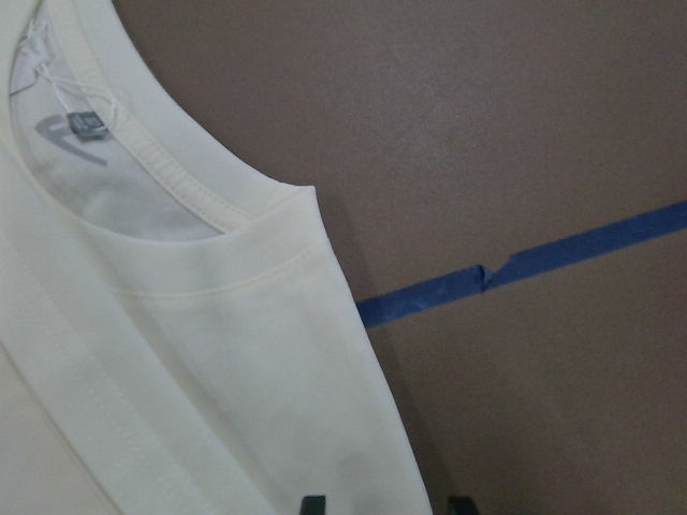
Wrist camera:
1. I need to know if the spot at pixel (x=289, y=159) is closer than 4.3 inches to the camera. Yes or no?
no
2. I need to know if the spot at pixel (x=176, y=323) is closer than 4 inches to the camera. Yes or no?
no
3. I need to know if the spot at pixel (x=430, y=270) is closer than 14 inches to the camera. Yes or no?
yes
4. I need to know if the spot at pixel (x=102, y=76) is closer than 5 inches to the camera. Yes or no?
no
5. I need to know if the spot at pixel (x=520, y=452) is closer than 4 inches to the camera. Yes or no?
no
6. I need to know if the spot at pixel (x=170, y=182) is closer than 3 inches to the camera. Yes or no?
no
